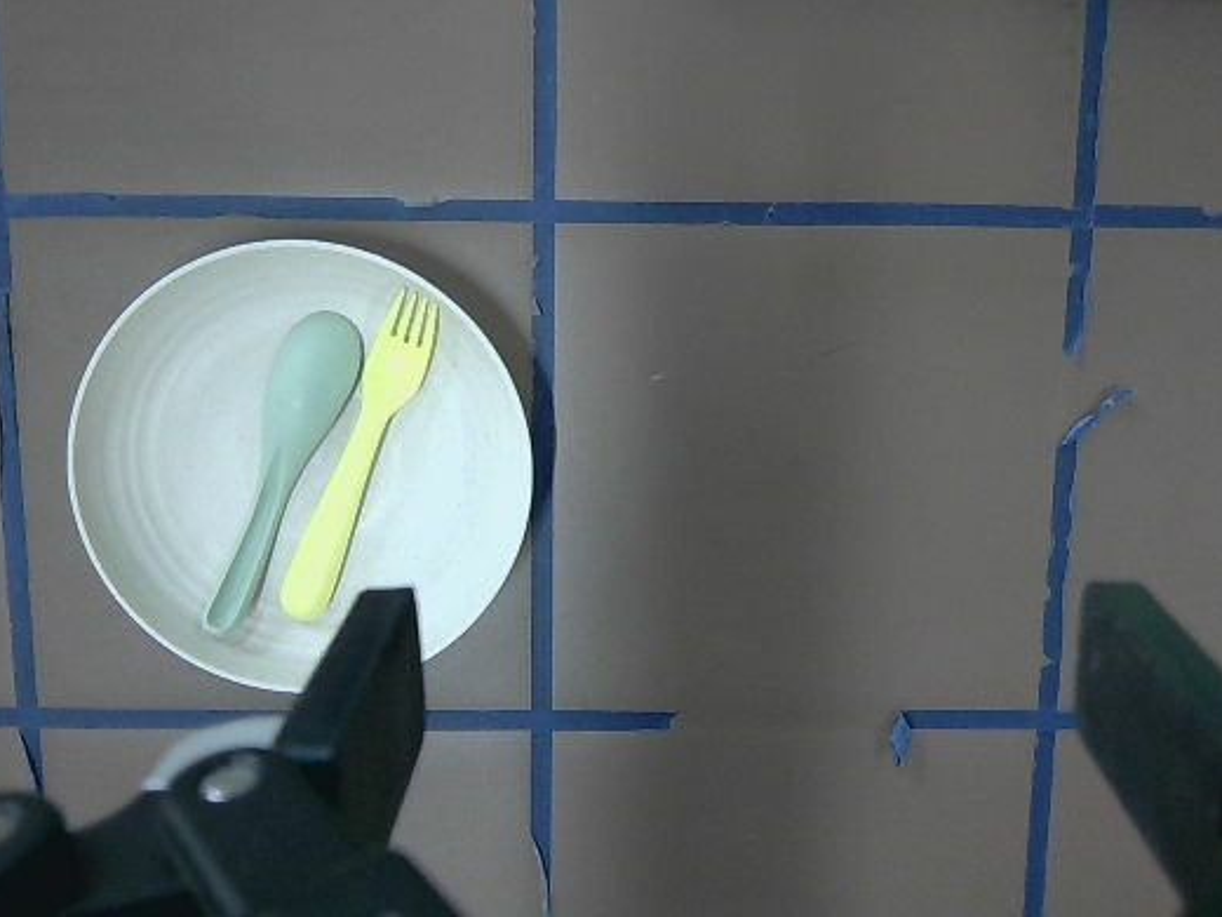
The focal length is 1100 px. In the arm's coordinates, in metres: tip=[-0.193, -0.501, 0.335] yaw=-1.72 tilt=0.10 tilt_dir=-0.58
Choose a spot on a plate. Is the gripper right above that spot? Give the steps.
Plate: pixel (158, 473)
Where the gripper would land: (678, 352)
Error right in the image ≈ -0.234 m
Error up in the image ≈ -0.051 m
Image right, in the arm's axes = (cos(yaw), sin(yaw)) = (cos(-1.72), sin(-1.72)) = (-0.149, -0.989)
Image up, in the arm's axes = (-sin(yaw), cos(yaw)) = (0.989, -0.149)
Move = error right × image right + error up × image up = -0.234 × (-0.149, -0.989) + (-0.051) × (0.989, -0.149) = (-0.016, 0.239) m
Goal = tip + move = (-0.193, -0.501) + (-0.016, 0.239) = (-0.209, -0.262) m
Distance to move = √((-0.016)² + 0.239²) = 0.240 m
Lined up (within 0.02 m)? 0.240 ≥ 0.02, so no
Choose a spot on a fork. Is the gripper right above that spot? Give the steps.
Fork: pixel (360, 457)
Where the gripper would land: (678, 352)
Error right in the image ≈ -0.141 m
Error up in the image ≈ -0.043 m
Image right, in the arm's axes = (cos(yaw), sin(yaw)) = (cos(-1.72), sin(-1.72)) = (-0.149, -0.989)
Image up, in the arm's axes = (-sin(yaw), cos(yaw)) = (0.989, -0.149)
Move = error right × image right + error up × image up = -0.141 × (-0.149, -0.989) + (-0.043) × (0.989, -0.149) = (-0.022, 0.146) m
Goal = tip + move = (-0.193, -0.501) + (-0.022, 0.146) = (-0.215, -0.355) m
Distance to move = √((-0.022)² + 0.146²) = 0.148 m
Lined up (within 0.02 m)? 0.148 ≥ 0.02, so no
